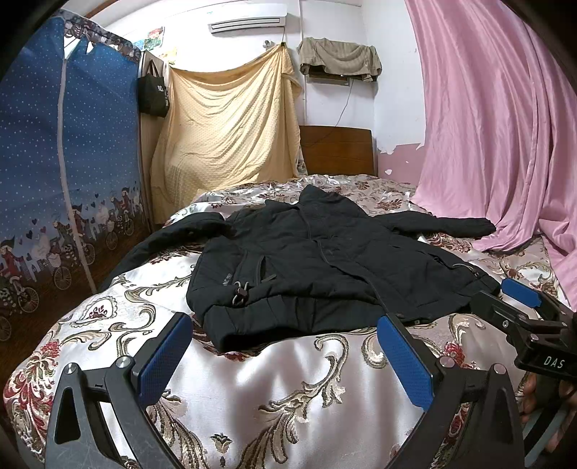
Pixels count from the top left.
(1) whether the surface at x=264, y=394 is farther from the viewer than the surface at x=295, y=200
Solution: No
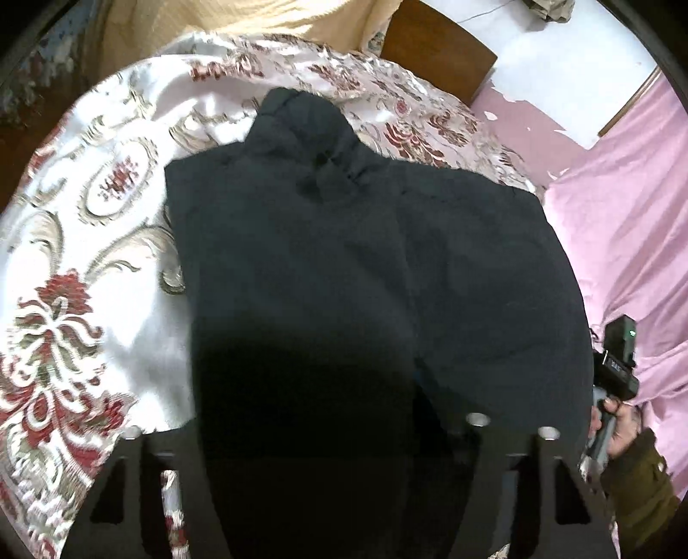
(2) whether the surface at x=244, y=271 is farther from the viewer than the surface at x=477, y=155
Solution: No
